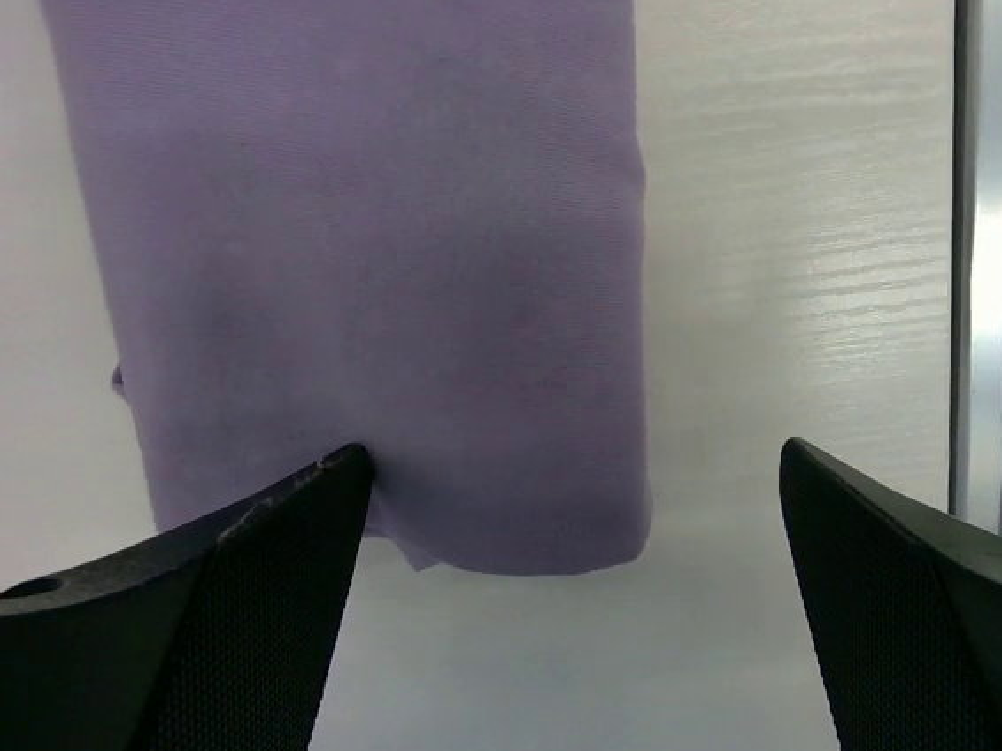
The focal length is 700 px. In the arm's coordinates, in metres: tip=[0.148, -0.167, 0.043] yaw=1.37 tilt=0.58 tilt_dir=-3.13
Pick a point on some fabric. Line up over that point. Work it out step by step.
Fabric: at (360, 158)
Spot straight below the gripper: (582, 418)
Error right in the image ≈ -0.049 m
Error up in the image ≈ 0.061 m
Image right, in the arm's axes = (cos(yaw), sin(yaw)) = (cos(1.37), sin(1.37)) = (0.199, 0.980)
Image up, in the arm's axes = (-sin(yaw), cos(yaw)) = (-0.980, 0.199)
Move = error right × image right + error up × image up = -0.049 × (0.199, 0.980) + 0.061 × (-0.980, 0.199) = (-0.070, -0.036) m
New position = tip + move = (0.148, -0.167) + (-0.070, -0.036) = (0.078, -0.203) m
Distance to move = √((-0.070)² + (-0.036)²) = 0.079 m
Lined up before moving (within 0.02 m)? 0.079 ≥ 0.02, so no
